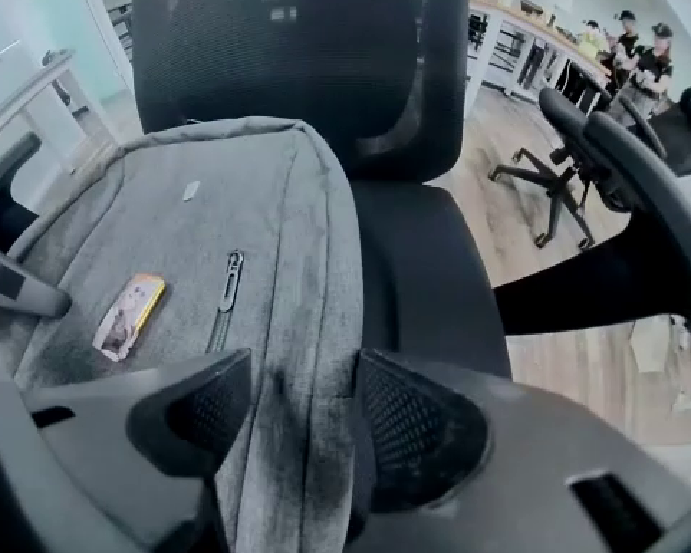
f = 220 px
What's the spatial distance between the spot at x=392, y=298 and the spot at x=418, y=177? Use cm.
20
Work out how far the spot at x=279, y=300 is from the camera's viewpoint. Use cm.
12
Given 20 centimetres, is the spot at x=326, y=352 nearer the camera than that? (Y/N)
Y
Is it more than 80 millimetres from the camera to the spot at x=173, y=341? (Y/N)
Y
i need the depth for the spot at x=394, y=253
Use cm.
24
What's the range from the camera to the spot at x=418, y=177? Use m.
0.31
